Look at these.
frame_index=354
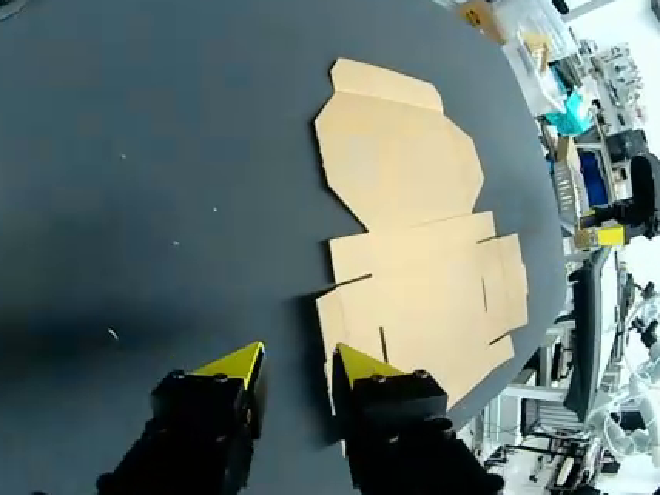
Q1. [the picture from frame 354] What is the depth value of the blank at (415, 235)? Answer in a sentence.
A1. I'd estimate 0.322m.

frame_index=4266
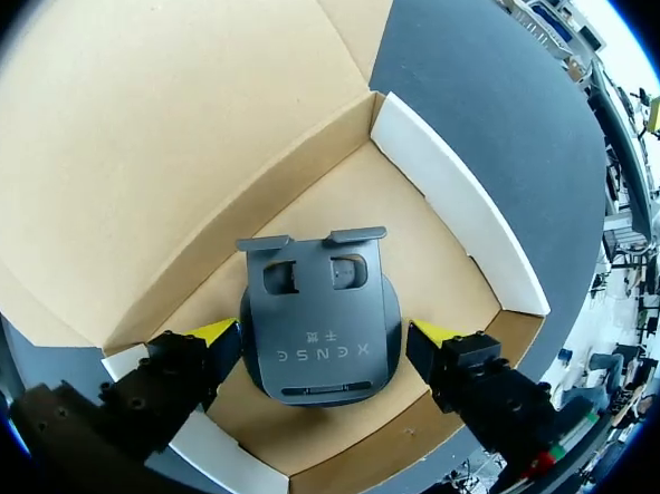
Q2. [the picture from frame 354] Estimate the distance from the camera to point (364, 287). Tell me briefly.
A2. Somewhere near 0.277m.

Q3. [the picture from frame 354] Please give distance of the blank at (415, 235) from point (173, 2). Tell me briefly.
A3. Just about 0.324m.

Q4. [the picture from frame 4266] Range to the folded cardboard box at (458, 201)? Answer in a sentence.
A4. I'd say 0.095m.

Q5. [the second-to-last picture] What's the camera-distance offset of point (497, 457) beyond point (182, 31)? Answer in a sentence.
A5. My estimate is 1.514m.

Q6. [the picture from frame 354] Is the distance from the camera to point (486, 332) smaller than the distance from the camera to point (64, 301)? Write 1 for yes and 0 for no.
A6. 0

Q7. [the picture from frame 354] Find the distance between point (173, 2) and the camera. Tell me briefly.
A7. Roughly 0.202m.

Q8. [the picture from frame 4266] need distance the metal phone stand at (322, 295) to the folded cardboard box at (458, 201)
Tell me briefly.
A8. Roughly 0.074m.

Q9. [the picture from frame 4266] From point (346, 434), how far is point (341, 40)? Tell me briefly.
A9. Somewhere around 0.196m.

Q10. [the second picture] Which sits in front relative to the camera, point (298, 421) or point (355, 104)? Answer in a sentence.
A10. The nearer one is point (355, 104).

